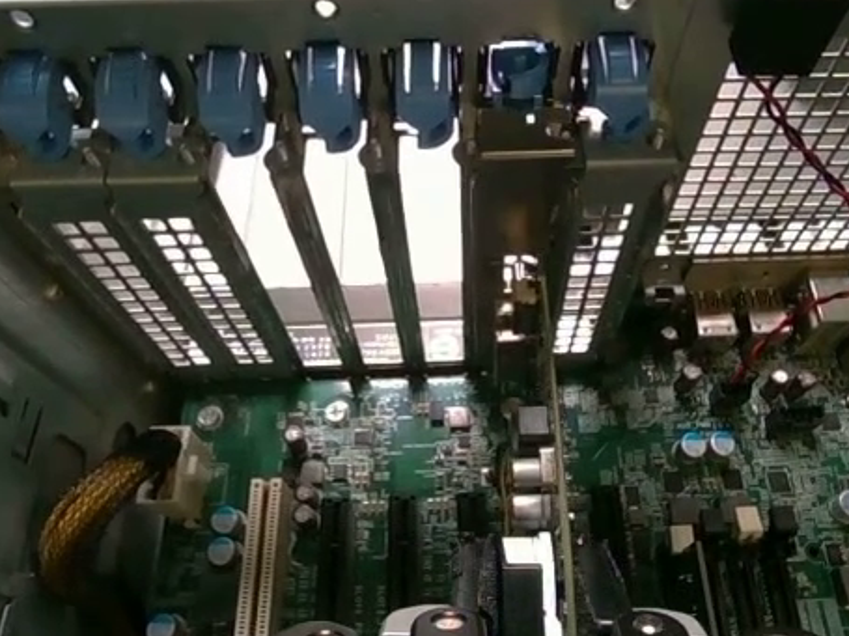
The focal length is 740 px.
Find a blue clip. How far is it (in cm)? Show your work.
Pixel: (32, 109)
Endpoints: (34, 53), (34, 157)
Apparent size = 157 - 53 = 104 px
True size ≈ 2.1 cm
Depth = focal length × true size / apparent size = 740 × 2.1 / 104 = 14.9 cm
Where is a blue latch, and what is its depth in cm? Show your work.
Pixel: (616, 82)
Endpoints: (617, 34), (617, 140)
Apparent size = 140 - 34 = 106 px
True size ≈ 2.2 cm
Depth = focal length × true size / apparent size = 740 × 2.2 / 106 = 15.4 cm
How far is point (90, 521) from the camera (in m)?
0.161
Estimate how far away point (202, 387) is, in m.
0.247
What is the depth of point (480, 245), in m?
0.182
